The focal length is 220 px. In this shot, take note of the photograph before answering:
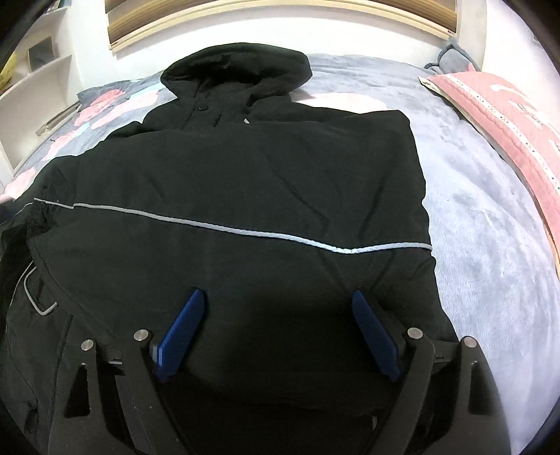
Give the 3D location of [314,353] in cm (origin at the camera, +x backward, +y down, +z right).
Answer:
(-8.5, 5.2, 1.6)

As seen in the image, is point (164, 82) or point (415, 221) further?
point (164, 82)

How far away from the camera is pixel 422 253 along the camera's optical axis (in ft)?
0.34

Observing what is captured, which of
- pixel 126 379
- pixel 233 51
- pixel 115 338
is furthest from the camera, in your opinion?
pixel 233 51

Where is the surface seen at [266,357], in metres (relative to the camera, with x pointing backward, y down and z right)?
(-0.084, 0.053, -0.005)

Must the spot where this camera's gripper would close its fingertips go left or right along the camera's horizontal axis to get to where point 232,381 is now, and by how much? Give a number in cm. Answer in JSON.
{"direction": "left", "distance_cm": 2.0}

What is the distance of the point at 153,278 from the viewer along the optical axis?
0.346ft

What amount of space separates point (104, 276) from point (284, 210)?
12.3 centimetres

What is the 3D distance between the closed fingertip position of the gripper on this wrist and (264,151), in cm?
9.4

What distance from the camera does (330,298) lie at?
9.8 centimetres

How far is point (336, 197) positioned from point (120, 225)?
146 mm

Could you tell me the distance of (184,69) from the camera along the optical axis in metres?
0.27

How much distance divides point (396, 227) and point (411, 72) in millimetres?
662

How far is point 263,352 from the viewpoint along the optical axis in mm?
85

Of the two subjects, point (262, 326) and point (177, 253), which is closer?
point (262, 326)

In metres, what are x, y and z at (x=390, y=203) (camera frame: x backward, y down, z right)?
(-0.119, -0.020, 0.068)

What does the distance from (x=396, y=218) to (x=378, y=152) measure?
5.1 centimetres

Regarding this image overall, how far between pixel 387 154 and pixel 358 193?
0.04 metres

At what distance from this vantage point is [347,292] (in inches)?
3.90

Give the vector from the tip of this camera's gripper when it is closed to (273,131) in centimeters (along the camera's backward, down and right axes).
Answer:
(-2.0, -11.4, -0.5)

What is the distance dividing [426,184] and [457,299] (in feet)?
0.35

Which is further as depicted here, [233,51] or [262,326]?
[233,51]

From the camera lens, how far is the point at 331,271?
0.344ft

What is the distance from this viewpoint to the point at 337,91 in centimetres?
32.1

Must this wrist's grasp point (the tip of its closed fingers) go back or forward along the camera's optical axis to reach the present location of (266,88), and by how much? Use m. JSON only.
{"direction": "forward", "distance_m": 0.107}

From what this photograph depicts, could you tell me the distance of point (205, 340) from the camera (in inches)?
3.41

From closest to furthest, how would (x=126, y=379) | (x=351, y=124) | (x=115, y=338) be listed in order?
(x=126, y=379)
(x=115, y=338)
(x=351, y=124)
